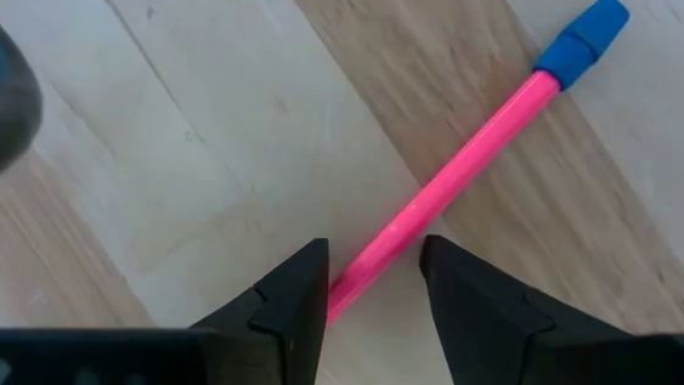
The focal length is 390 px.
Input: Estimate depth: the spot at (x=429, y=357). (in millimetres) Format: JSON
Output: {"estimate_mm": 105}
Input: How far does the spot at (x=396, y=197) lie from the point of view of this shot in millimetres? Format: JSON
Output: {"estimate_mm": 101}
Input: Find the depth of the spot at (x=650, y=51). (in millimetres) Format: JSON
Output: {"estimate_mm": 95}
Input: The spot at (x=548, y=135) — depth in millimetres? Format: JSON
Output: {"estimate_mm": 98}
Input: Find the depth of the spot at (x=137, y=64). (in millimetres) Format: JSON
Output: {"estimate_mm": 100}
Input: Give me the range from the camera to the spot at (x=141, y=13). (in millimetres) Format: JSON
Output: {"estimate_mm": 98}
